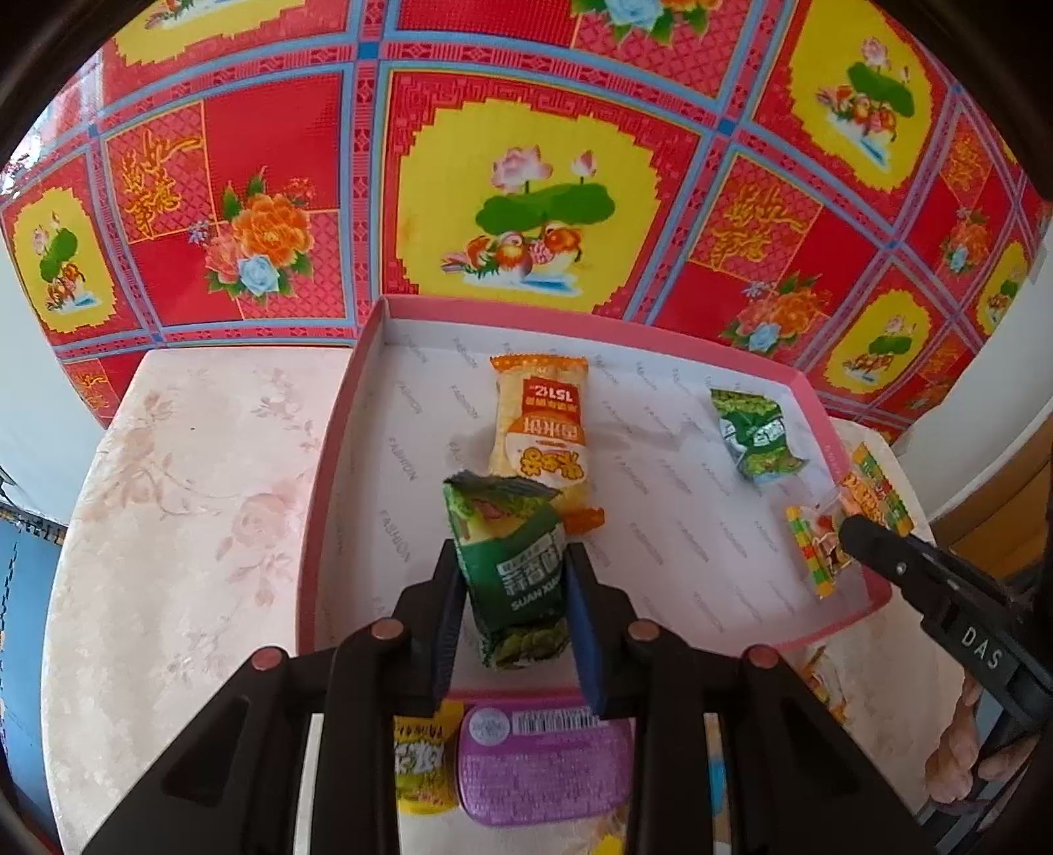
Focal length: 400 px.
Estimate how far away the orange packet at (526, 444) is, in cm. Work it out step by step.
True span ≈ 4.1 cm
Endpoints: (493, 448), (585, 439)
Span in the image = √((585 - 493)² + (448 - 439)²) = 92 px
Distance = focal length × true span / span in the image = 400 × 4.1 / 92 = 17.8 cm
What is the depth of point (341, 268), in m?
0.178
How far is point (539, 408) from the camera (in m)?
0.179
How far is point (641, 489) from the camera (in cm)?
19.3
